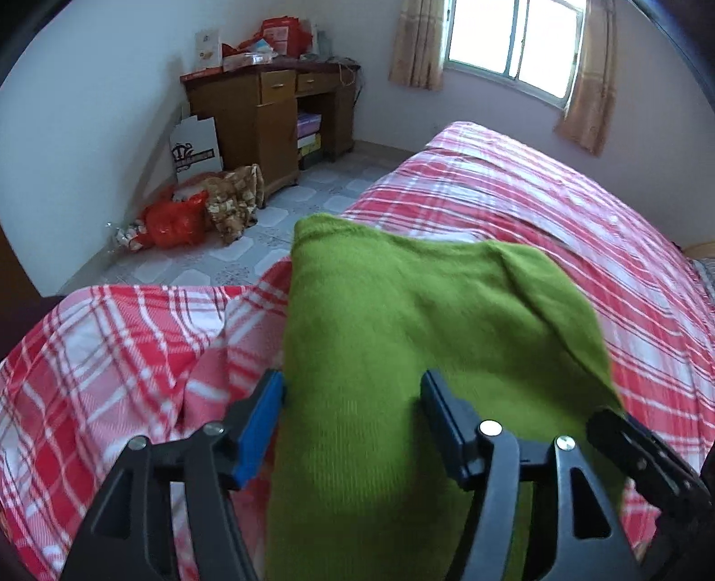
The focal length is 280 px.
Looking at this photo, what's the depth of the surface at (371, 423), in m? Its depth is about 0.094 meters.
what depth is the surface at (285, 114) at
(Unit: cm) About 120.0 centimeters from the camera.
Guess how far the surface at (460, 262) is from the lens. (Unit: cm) Roughly 19.1 centimeters from the viewpoint.
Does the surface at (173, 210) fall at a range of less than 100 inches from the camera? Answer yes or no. Yes.
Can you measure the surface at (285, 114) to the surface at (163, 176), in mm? It's about 762 millimeters.
